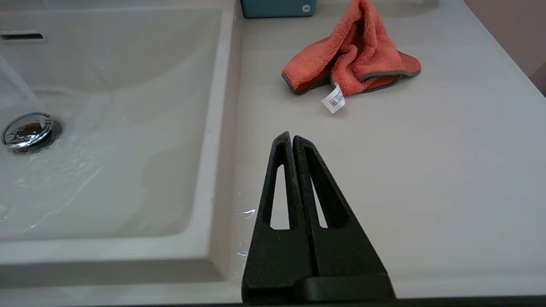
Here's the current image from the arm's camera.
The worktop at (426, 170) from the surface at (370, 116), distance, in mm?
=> 81 mm.
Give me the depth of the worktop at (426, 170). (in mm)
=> 264 mm.
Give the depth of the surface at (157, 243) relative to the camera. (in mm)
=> 187 mm.
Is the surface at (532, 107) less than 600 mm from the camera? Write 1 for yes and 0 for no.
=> 1
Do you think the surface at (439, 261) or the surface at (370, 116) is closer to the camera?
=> The surface at (439, 261).
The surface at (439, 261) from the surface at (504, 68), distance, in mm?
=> 269 mm.
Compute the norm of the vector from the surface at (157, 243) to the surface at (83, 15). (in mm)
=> 332 mm.
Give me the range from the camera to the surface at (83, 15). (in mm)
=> 349 mm.
